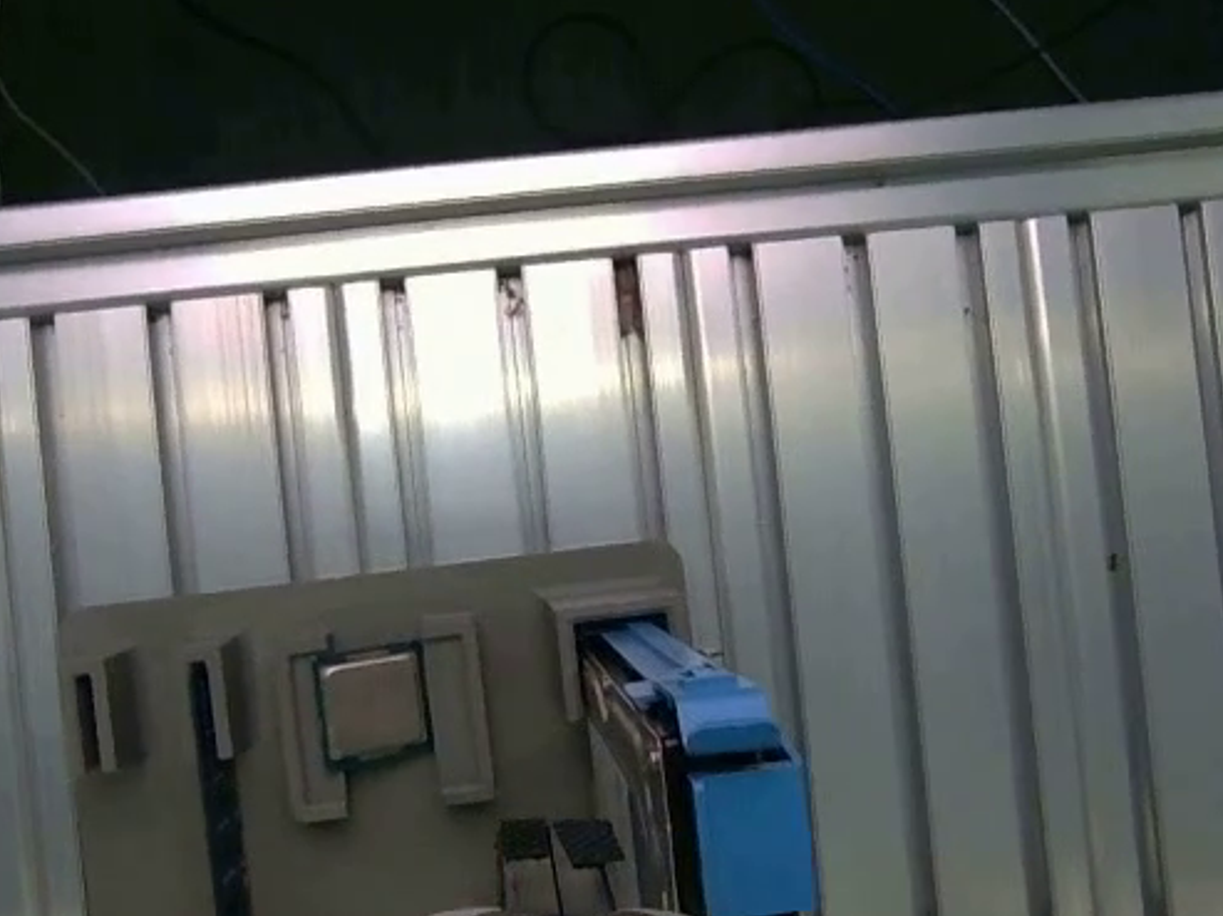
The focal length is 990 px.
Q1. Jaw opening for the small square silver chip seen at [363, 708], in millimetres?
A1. 31 millimetres

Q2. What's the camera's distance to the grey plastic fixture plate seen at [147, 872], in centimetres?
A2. 32.2 centimetres

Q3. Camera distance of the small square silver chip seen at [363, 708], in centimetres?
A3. 31.4 centimetres

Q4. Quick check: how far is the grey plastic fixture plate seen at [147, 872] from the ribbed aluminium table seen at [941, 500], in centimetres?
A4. 29.5 centimetres

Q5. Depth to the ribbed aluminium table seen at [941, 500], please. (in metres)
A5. 0.339 metres

